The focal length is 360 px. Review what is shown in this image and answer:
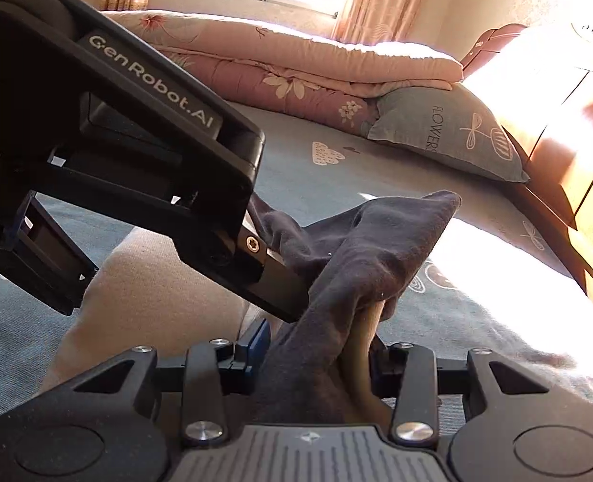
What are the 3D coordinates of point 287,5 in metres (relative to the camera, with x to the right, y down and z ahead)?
(-0.080, -1.627, 2.088)

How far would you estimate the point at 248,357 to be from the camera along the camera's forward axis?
9.9 cm

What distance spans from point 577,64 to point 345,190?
0.831m

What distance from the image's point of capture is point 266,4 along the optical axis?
2.080 m

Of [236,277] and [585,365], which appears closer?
[236,277]

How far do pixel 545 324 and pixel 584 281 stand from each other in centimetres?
25.4

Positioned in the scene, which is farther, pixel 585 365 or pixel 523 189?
pixel 523 189

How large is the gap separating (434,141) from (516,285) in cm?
44.4

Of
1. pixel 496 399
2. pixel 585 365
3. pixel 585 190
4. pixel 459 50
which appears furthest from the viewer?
pixel 459 50

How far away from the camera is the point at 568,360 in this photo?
0.326 meters

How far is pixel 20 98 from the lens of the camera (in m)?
0.064

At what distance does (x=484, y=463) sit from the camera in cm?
4.5

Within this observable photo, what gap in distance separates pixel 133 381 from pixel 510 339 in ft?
1.316

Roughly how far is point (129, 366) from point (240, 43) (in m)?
0.951

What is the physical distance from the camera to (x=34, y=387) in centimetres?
17.8

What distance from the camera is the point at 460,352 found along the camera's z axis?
1.024 ft

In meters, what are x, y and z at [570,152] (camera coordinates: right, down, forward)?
(0.639, -0.211, 0.635)

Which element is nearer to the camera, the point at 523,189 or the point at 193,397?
the point at 193,397

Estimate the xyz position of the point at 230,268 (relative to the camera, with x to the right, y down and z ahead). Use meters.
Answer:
(-0.020, 0.008, 0.108)

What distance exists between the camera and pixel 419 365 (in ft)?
0.277

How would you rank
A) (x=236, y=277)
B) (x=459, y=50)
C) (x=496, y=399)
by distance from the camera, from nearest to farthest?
1. (x=496, y=399)
2. (x=236, y=277)
3. (x=459, y=50)

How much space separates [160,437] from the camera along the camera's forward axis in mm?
53

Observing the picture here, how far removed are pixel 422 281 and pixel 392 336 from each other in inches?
4.65
